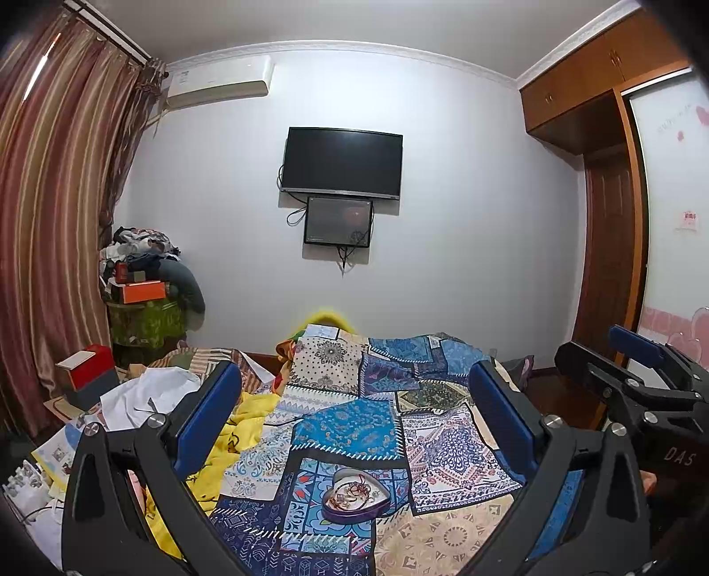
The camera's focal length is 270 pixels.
<question>Which one is more in the foreground, the heart-shaped tin at (356,494) or the yellow blanket at (239,425)? Return JSON.</question>
<answer>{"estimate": "heart-shaped tin"}</answer>
<question>Of the point at (516,218) and the patchwork quilt at (354,425), which is a longer way from the camera? Return JSON.</question>
<answer>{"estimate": "point at (516,218)"}</answer>
<question>The patchwork quilt at (354,425) and the yellow blanket at (239,425): distance? In millimeters, please. Roughly is fine. Return JSON.</question>
<answer>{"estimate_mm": 271}</answer>
<question>distance from the heart-shaped tin at (356,494) to the point at (407,436)? In millimeters, please. Roughly is fine. Return JSON.</question>
<answer>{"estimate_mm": 213}</answer>
